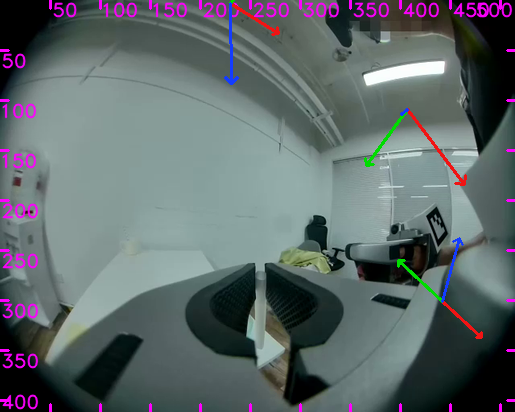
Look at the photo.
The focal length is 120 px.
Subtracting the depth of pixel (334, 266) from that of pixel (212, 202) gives -0.43 meters.
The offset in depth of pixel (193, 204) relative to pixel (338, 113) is -0.81 meters.
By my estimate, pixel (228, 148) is 1.10 meters from the camera.
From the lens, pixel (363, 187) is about 1.70 meters away.
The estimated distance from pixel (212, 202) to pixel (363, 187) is 2.34 meters.
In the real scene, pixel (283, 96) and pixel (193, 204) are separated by 2.20 meters, point to point.
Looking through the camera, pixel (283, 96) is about 1.63 meters away.
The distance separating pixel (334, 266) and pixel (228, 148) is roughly 2.00 meters.
